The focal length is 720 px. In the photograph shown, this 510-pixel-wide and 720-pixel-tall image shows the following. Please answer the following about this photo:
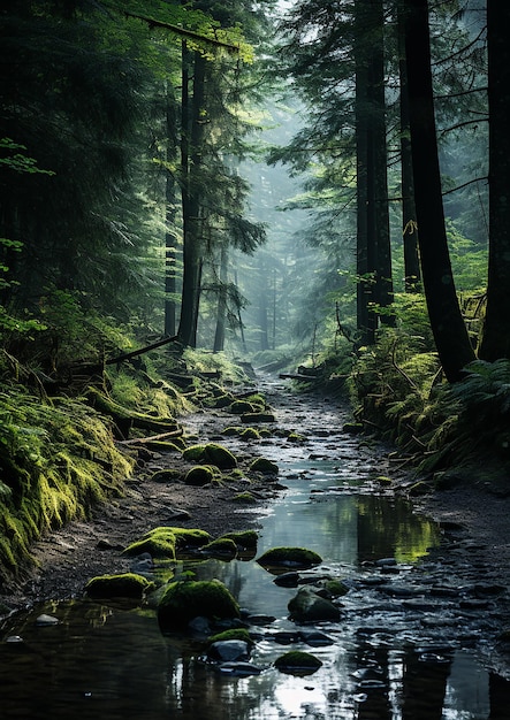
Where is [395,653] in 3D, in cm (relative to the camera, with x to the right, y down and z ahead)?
(88, 184, 453)

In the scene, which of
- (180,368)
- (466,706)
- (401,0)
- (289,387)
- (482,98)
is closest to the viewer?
(466,706)

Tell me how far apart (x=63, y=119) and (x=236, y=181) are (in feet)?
43.4

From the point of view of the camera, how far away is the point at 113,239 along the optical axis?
13.4m

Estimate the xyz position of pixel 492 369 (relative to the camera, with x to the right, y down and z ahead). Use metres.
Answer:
(3.14, 0.13, 9.59)

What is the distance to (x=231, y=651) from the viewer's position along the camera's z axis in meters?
4.52

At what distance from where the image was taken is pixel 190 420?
62.0ft

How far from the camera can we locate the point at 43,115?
11805mm

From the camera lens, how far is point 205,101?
24750 millimetres

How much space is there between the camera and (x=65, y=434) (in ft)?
29.6

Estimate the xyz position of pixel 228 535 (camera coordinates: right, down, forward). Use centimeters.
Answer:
(-28, 186, 766)

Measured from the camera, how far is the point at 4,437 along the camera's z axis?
5.99 metres

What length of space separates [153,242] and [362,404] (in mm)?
9679

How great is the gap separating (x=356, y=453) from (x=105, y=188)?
6.85 meters

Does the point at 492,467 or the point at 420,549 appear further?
the point at 492,467

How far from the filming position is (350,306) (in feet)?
121

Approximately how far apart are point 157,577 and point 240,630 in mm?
1748

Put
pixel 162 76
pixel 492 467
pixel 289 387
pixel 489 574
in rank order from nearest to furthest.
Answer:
1. pixel 489 574
2. pixel 492 467
3. pixel 162 76
4. pixel 289 387

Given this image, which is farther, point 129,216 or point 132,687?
point 129,216

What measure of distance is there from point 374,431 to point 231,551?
9056 mm

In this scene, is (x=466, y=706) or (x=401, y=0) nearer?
(x=466, y=706)

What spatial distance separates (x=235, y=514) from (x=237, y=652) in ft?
15.2

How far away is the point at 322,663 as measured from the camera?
4.42m
